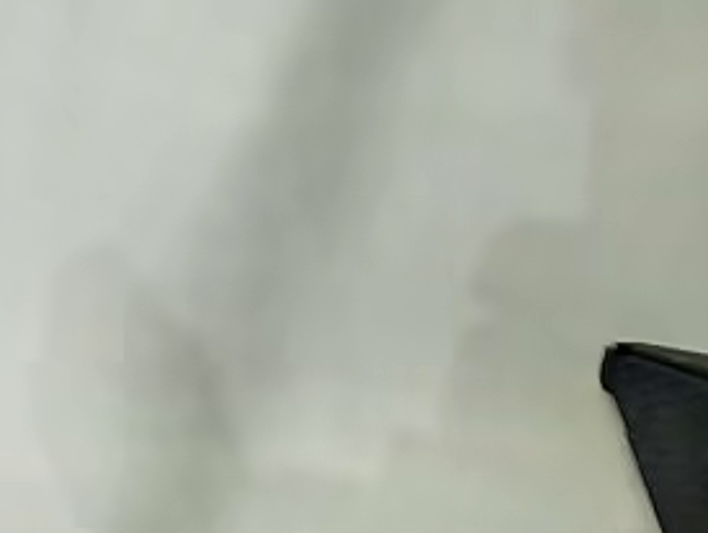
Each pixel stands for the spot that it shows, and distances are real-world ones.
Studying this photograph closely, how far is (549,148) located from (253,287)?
5.2 centimetres

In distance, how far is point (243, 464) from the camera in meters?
0.13

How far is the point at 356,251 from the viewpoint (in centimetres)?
12.9

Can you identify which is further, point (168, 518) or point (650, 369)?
point (168, 518)

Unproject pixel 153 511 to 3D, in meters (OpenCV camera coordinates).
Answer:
(-0.036, 0.044, 0.133)

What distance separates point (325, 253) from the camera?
0.13 meters

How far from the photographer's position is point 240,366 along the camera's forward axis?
132mm

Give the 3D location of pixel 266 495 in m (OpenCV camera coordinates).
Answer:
(-0.015, 0.038, 0.126)

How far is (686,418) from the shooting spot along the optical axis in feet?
0.28

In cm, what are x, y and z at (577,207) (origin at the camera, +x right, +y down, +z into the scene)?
(3.2, -0.8, 11.8)

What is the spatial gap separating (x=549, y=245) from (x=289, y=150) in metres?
0.05

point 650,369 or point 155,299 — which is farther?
point 155,299

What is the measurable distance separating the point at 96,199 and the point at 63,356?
31 millimetres

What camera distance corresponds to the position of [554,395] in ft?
0.37

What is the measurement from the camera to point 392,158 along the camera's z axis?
129mm

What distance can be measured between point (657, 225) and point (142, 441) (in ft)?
0.30

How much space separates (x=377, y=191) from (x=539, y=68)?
0.098 ft

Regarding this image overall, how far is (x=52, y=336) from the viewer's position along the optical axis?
14.4cm

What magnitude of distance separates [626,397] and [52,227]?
108 mm

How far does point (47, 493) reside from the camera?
14.0 centimetres
